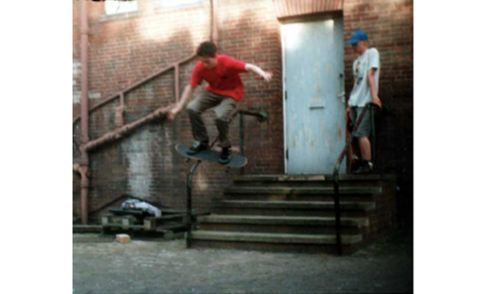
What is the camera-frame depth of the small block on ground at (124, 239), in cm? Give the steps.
Edge pixels: (115, 238), (131, 238)
Real span across the line of sight: about 17.7 cm
Span in pixels = 131 - 115 = 16 px
Focal length: about 540 px
Distance from the camera = focal length * real span / span in pixels = 540 * 17.7 / 16 = 597.4 cm
